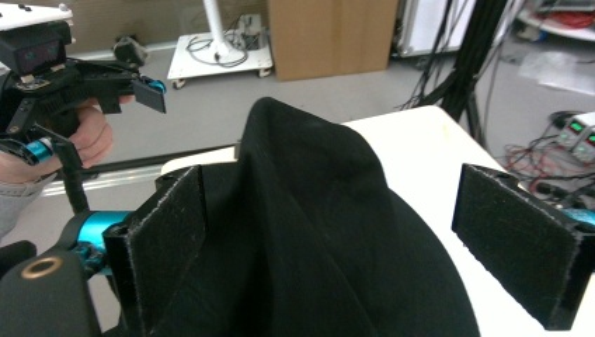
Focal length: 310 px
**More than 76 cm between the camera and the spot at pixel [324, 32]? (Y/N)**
Y

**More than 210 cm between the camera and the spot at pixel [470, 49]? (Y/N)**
N

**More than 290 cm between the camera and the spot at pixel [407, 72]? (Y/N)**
N

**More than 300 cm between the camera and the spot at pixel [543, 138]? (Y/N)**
N

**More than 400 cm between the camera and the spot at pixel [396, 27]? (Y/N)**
N

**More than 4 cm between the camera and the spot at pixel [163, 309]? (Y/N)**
Y

